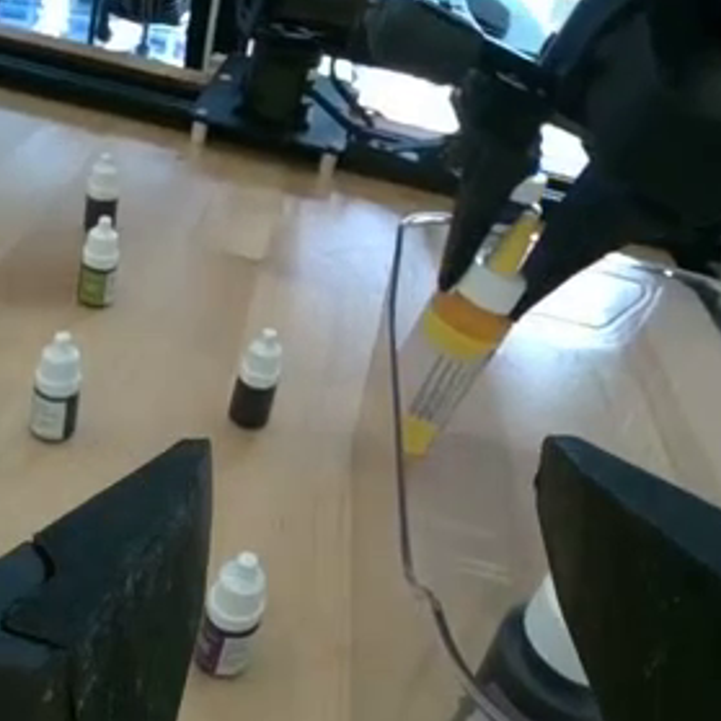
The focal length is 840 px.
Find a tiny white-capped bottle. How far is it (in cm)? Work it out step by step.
Location: (58, 378)
Endpoints: (51, 441), (62, 333)
Apparent size = sqrt((62 - 51)**2 + (441 - 333)**2) = 109 px
Real size ~ 4.7 cm
Depth = focal length * real size / apparent size = 840 * 4.7 / 109 = 36.2 cm
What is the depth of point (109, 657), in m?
0.068
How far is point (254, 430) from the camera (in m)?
0.388
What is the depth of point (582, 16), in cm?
28.5
